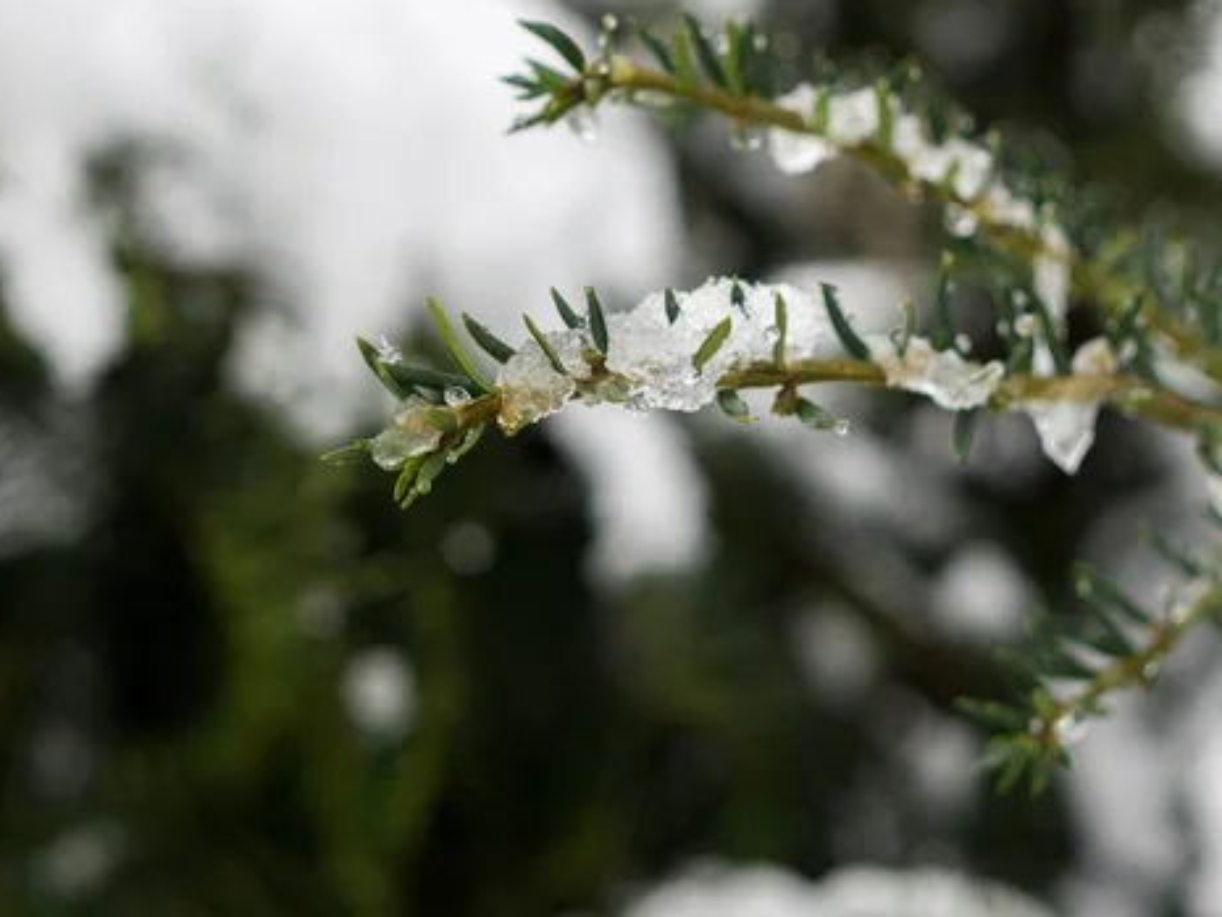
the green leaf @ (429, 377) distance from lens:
40.1 cm
